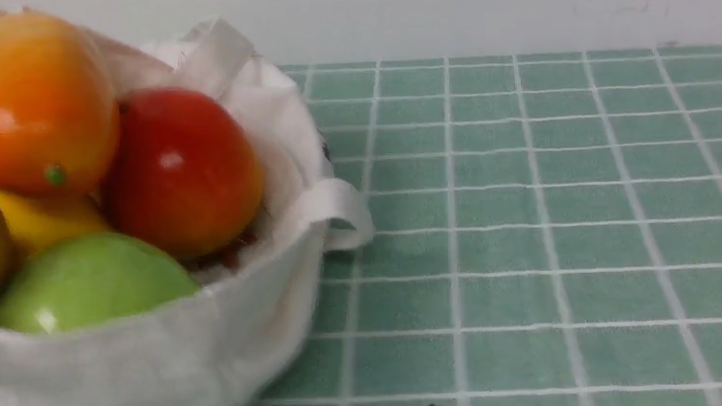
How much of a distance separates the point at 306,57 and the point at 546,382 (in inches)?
12.23

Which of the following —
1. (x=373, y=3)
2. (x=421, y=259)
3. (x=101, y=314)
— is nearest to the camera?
(x=101, y=314)

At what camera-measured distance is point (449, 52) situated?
57.0 cm

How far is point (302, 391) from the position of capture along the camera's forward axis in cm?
33.6

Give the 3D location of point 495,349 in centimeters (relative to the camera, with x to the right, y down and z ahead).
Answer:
(5.5, 5.9, 34.9)

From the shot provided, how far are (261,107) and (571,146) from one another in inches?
6.97

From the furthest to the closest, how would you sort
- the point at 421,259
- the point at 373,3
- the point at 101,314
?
1. the point at 373,3
2. the point at 421,259
3. the point at 101,314

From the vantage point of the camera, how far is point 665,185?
1.446 feet

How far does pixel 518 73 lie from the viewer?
545mm

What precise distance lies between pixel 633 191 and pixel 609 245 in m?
0.05

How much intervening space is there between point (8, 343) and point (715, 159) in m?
0.36

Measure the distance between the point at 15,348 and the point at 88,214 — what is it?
0.277ft

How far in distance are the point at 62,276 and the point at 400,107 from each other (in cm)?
26.4

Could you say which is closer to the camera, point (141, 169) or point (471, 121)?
point (141, 169)

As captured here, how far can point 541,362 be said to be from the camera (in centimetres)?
34.1

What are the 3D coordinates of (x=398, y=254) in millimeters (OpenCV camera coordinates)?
(18, 24, 400)

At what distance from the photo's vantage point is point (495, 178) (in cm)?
44.8

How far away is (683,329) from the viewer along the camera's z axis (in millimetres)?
353

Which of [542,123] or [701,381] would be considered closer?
[701,381]

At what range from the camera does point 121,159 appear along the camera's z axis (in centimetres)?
34.1

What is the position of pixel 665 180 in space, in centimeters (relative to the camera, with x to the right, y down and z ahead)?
(15.6, -1.1, 44.4)

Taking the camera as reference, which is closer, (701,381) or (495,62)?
(701,381)

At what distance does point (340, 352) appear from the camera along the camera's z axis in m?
0.35
